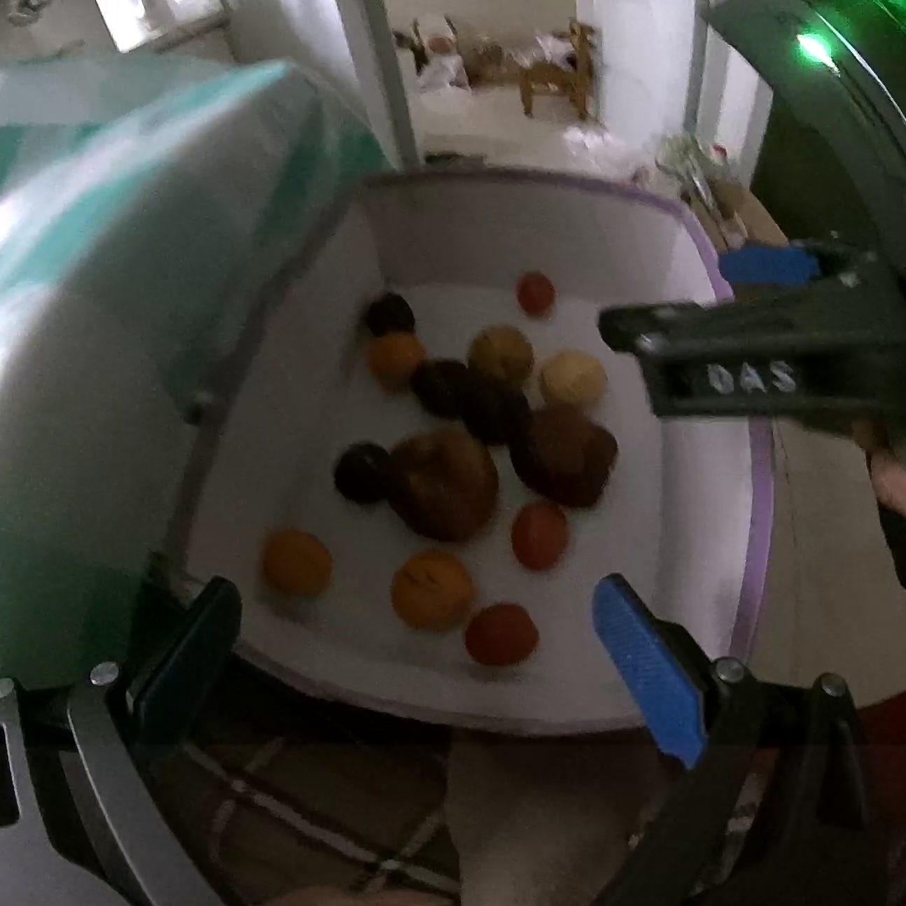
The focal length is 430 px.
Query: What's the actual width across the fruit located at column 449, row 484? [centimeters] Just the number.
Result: 6
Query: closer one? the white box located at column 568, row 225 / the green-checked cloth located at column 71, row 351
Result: green-checked cloth
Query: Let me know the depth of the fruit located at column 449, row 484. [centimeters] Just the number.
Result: 23
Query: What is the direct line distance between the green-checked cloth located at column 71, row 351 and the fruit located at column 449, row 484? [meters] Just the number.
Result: 0.19
